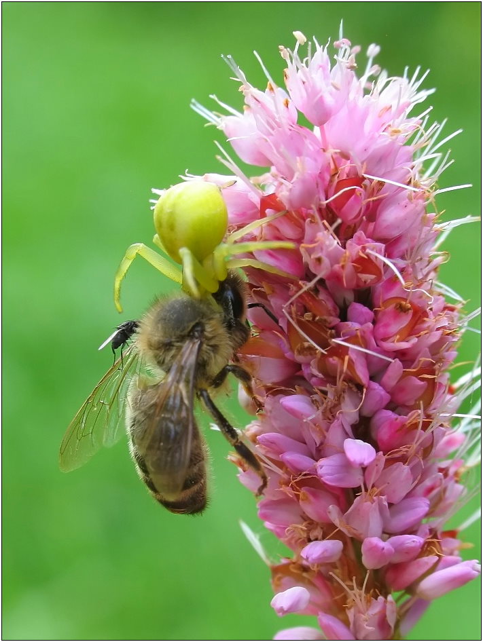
* **straight-line distance the honey bee located at column 168, row 393 to the yellow crab spider located at column 197, row 240 (centimetres):** 0.8
* **the honey bee located at column 168, row 393 distance from viewpoint (centimetres):** 6.4
